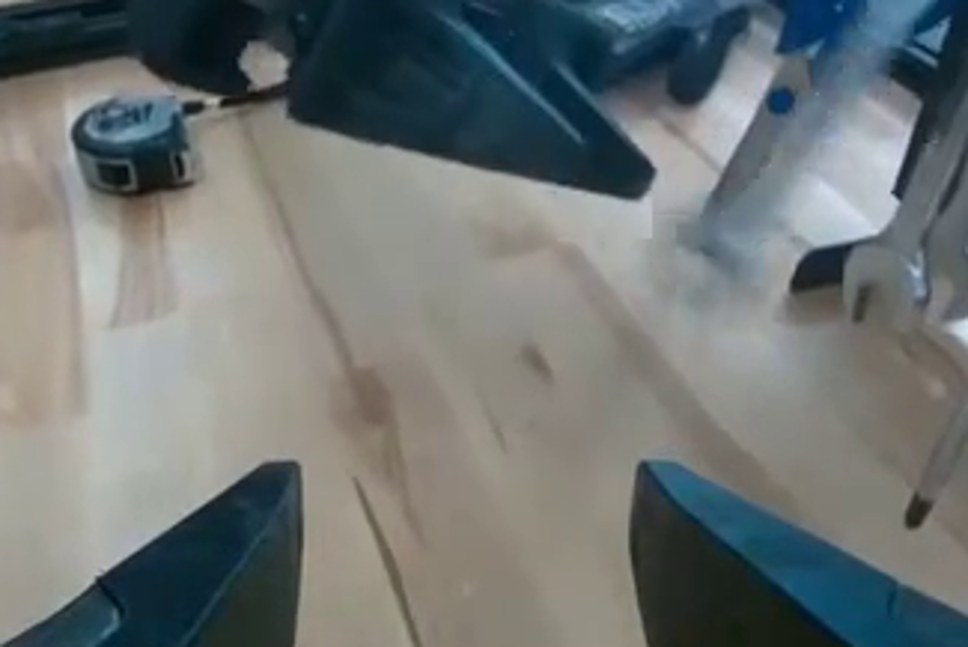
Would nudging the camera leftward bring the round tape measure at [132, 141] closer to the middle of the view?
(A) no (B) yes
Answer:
B
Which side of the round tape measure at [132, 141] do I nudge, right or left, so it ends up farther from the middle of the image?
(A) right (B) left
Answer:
A
